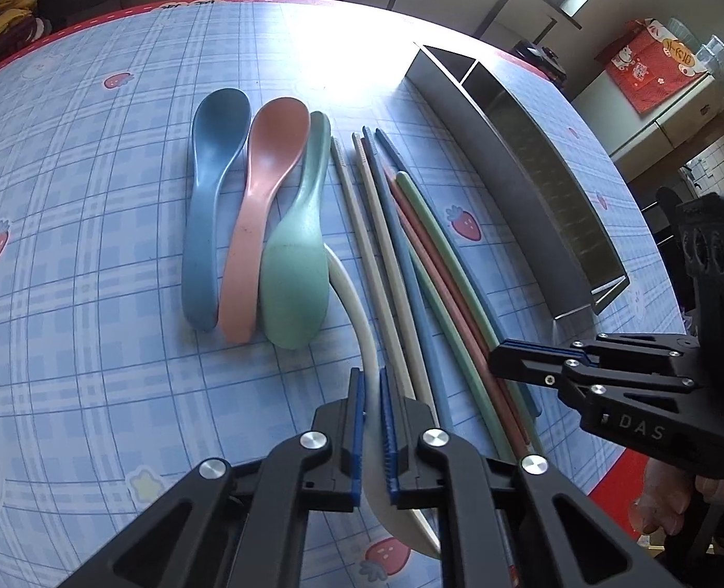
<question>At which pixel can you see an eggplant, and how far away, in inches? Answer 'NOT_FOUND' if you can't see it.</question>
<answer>NOT_FOUND</answer>
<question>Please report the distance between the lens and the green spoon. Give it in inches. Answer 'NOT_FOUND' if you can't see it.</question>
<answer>~5.1 in.</answer>
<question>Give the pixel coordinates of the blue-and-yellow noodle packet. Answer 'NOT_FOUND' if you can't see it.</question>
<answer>NOT_FOUND</answer>
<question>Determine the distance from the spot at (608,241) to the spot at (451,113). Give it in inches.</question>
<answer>~7.1 in.</answer>
